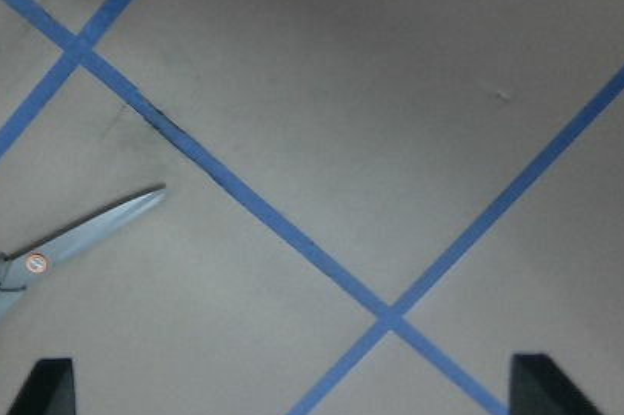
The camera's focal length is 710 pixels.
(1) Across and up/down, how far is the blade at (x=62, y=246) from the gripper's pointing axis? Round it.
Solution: The gripper should go 11 cm left and 4 cm down.
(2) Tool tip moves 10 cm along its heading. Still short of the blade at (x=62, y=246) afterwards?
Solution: yes
